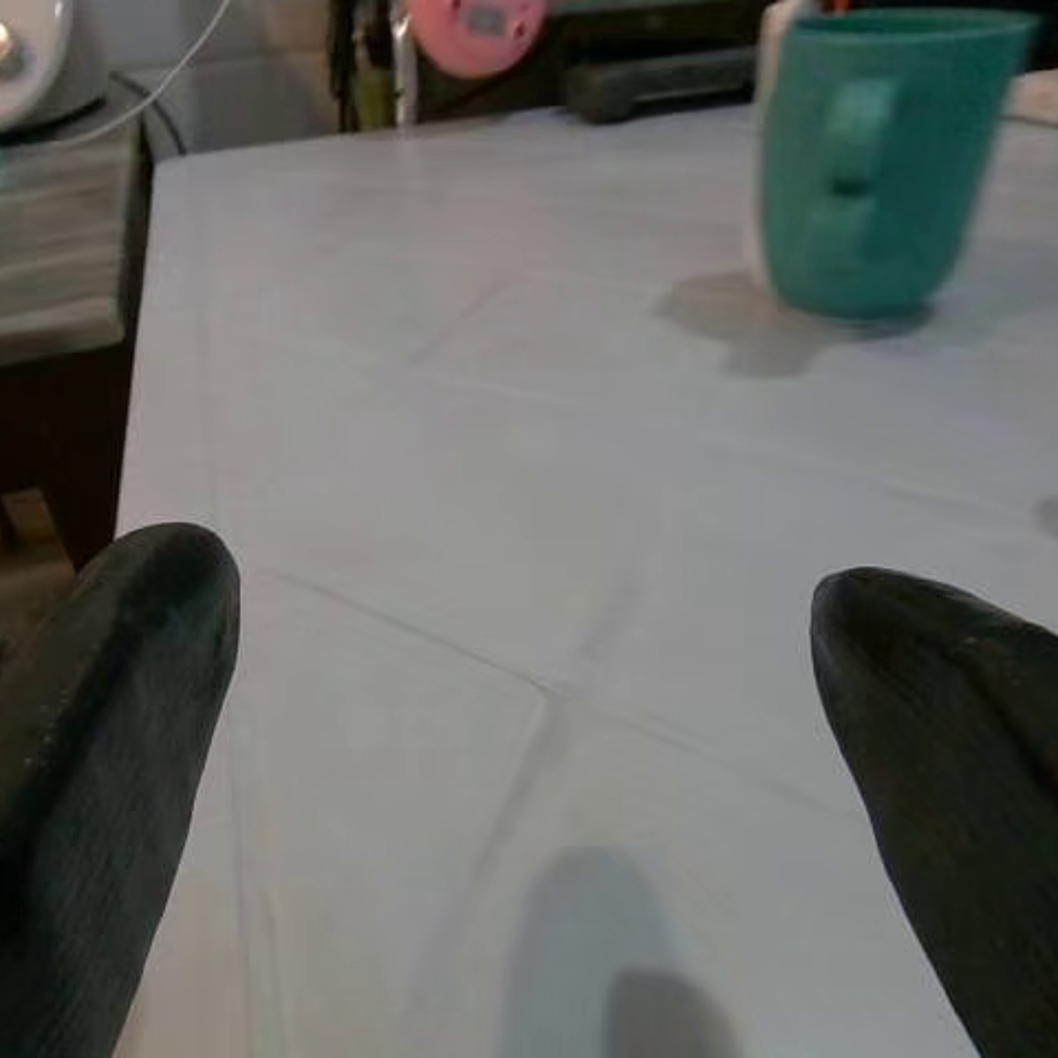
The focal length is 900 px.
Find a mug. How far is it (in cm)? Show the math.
Location: (876, 157)
Endpoints: (760, 108), (982, 186)
Size in the image = sqrt((982 - 760)^2 + (186 - 108)^2) = 235 px
True size: about 7.8 cm
Distance from the camera = focal length * true size / size in the image = 900 * 7.8 / 235 = 29.9 cm
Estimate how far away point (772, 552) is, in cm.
22.1
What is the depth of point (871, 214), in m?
0.290
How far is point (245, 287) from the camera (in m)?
0.415
